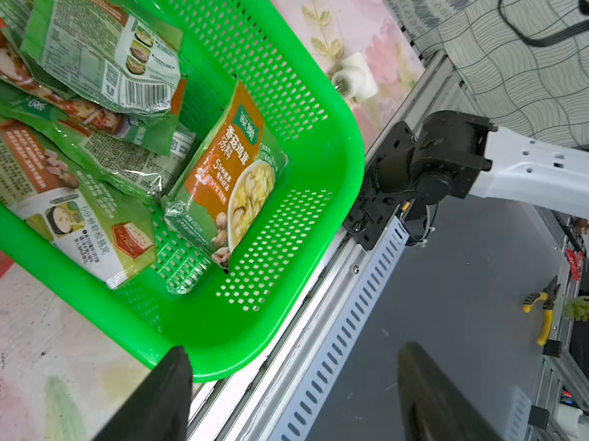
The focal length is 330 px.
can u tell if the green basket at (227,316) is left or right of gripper left
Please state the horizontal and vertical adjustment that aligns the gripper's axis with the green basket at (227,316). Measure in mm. left: 56, down: 137
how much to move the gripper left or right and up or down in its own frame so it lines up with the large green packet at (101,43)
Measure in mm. left: 147, up: 57
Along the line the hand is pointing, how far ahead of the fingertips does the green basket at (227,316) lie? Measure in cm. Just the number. 13.6
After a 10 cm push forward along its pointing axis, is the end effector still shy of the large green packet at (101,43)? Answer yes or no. yes
